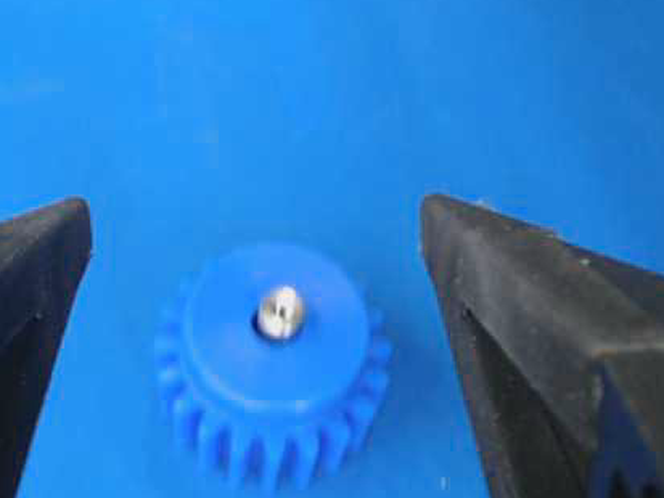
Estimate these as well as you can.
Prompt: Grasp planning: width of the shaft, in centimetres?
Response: 1.2 cm.

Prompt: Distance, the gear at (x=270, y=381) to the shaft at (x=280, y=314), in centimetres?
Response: 1.8 cm.

